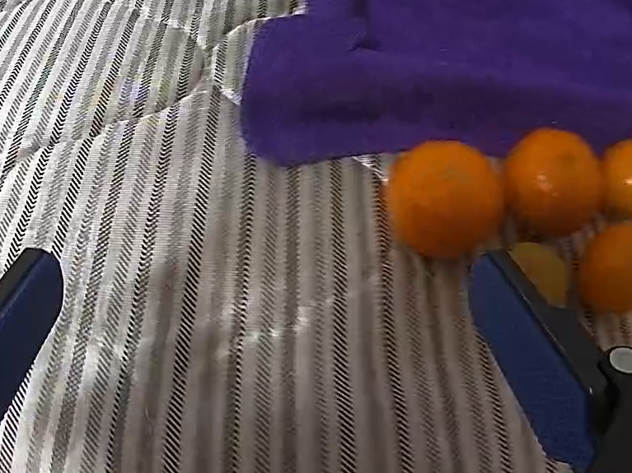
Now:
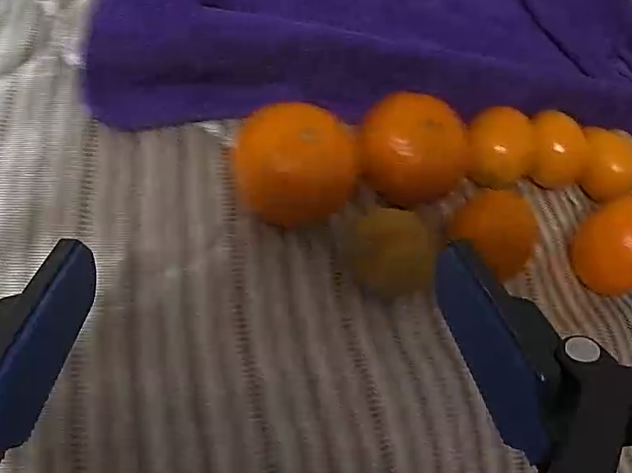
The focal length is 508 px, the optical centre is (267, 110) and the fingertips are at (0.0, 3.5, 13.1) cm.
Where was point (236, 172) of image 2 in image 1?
[389, 205]
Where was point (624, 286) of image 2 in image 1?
out of view
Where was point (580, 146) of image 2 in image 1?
out of view
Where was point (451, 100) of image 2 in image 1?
[586, 135]
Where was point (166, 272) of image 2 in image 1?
[323, 300]
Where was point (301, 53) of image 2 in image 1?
[448, 92]
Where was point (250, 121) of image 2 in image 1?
[403, 157]
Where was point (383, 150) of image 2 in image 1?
[525, 185]
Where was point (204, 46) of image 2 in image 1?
[358, 86]
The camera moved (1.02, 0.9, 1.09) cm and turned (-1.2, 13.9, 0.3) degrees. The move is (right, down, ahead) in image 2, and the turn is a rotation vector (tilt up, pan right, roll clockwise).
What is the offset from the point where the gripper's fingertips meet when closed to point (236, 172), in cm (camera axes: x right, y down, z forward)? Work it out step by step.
Same point in image 1: (389, 205)
Lens distortion: too large to triangulate
Depth by eye ≈ 15.5 cm
Right of the camera = (x - centre x) · depth / focal length = (236 - 267) · 15.5 / 508 = -0.9 cm
Down from the camera = (y - centre y) · depth / focal length = (172 - 110) · 15.5 / 508 = 1.9 cm
From the fingertips = (right, down, depth) - fingertips = (-0.9, 1.9, 15.5) - (0.0, 3.5, 13.1) = (-0.9, -1.6, 2.4) cm
Between the fingers? no
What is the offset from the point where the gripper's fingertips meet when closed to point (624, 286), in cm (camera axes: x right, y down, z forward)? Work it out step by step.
Same point in image 1: out of view, so can't triangulate
Depth by eye ≈ 15.1 cm
Right of the camera ≈ 13.7 cm
Down from the camera ≈ 6.8 cm
From the fingertips = (right, down, depth) - fingertips = (13.7, 6.8, 15.1) - (0.0, 3.5, 13.1) = (13.7, 3.3, 2.0) cm
Between the fingers? no
